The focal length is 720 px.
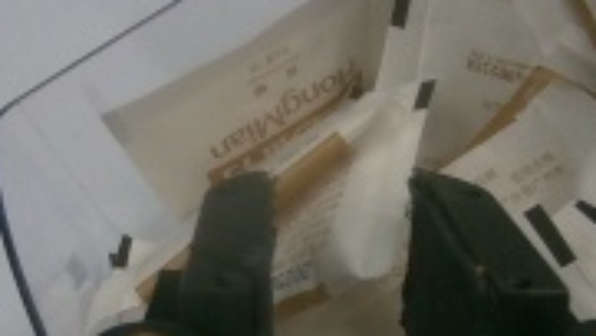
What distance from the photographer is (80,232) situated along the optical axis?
133mm

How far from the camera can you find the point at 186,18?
13.1 centimetres

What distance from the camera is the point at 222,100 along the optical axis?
0.14 m

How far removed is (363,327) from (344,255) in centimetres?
1.3

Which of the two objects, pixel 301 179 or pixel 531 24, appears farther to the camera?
pixel 531 24

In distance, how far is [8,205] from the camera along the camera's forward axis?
11.4cm

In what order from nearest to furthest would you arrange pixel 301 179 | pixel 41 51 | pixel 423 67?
pixel 301 179 < pixel 423 67 < pixel 41 51

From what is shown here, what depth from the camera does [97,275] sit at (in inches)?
5.14

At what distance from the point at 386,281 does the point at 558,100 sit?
0.04 meters

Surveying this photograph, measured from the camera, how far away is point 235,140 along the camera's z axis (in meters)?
0.15

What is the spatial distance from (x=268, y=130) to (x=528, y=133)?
54 mm

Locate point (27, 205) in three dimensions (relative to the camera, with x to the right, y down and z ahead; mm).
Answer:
(-46, 6, 120)

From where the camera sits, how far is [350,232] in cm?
10.7

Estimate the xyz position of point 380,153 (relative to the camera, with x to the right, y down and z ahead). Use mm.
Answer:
(13, -2, 114)

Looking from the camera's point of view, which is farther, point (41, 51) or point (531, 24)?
point (41, 51)

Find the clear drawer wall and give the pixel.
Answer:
(57, 116)

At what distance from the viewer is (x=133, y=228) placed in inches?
5.70

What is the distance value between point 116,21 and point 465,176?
152 millimetres
